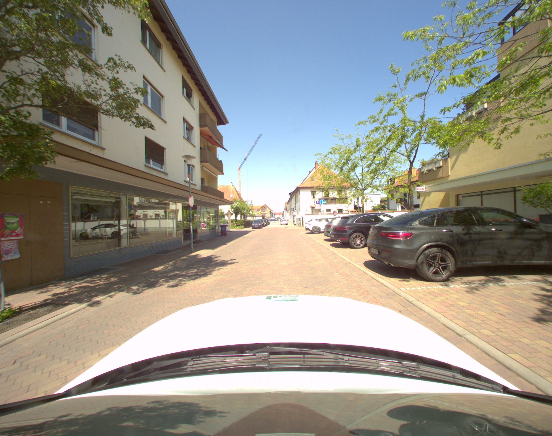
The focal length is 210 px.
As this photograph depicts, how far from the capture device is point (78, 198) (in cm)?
648

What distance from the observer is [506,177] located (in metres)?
10.2

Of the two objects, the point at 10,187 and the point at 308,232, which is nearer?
the point at 10,187

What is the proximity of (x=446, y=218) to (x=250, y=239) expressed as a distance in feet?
43.6

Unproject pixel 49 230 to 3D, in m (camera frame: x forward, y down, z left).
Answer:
(5.52, 0.37, 6.16)

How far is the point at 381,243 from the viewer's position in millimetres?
5026

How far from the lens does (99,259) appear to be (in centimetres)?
702

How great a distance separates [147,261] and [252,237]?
10424 millimetres

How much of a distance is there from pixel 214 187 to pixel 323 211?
63.0 feet

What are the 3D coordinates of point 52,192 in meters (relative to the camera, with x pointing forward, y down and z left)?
(5.64, -0.64, 6.19)

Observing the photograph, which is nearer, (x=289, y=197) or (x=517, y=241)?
(x=517, y=241)

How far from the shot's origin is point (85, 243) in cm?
742

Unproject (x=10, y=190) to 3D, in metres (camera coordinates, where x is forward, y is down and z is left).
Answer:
(4.74, -0.59, 6.18)

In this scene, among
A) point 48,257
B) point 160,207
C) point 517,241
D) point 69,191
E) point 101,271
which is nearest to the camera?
point 517,241

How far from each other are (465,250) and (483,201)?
13.5 metres

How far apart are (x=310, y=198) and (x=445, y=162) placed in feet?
67.6

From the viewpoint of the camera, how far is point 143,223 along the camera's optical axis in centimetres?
1234

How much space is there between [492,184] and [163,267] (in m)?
18.7

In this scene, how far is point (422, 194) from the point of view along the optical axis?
19.6 m

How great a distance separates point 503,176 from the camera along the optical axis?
34.0 feet

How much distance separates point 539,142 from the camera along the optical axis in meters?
10.5

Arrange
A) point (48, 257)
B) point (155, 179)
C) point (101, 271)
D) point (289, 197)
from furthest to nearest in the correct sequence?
point (289, 197) → point (155, 179) → point (101, 271) → point (48, 257)

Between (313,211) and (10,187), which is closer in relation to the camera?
(10,187)
